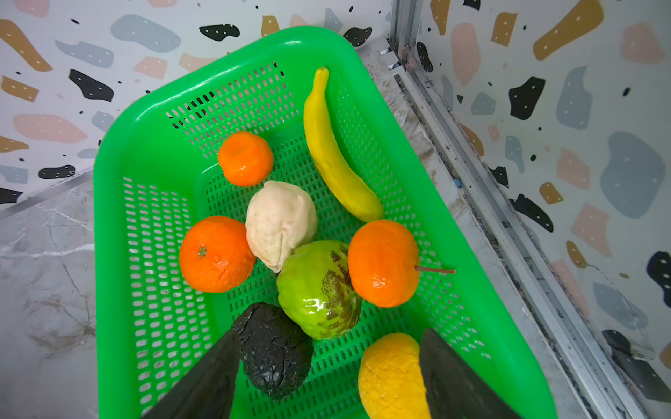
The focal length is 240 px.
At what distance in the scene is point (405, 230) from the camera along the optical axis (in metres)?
0.175

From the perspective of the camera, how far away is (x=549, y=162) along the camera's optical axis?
0.226m

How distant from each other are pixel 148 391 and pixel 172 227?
139 mm

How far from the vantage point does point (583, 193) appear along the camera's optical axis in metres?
0.206

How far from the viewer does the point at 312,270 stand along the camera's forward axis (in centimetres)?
17.8

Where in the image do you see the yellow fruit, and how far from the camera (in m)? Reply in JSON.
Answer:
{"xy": [390, 374], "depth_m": 0.169}

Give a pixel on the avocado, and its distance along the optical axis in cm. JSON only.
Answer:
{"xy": [276, 348], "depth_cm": 18.6}

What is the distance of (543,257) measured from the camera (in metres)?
0.269

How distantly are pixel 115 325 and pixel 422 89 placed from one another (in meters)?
0.436

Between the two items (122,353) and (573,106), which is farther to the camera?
(573,106)

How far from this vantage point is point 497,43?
9.15 inches

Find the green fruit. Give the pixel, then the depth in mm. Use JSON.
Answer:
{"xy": [317, 290], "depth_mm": 173}

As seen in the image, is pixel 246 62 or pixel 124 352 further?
pixel 246 62

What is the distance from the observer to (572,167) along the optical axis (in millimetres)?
207

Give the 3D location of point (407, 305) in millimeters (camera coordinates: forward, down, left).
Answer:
(231, 90, -76)

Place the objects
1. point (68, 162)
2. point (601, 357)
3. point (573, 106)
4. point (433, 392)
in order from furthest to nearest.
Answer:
point (68, 162) > point (601, 357) > point (573, 106) > point (433, 392)

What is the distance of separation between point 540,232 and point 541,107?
0.129 metres

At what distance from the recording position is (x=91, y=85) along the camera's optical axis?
28.5 centimetres

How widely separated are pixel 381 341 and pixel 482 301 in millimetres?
87

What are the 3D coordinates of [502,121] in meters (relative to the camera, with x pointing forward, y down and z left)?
(0.261, -0.090, -0.191)
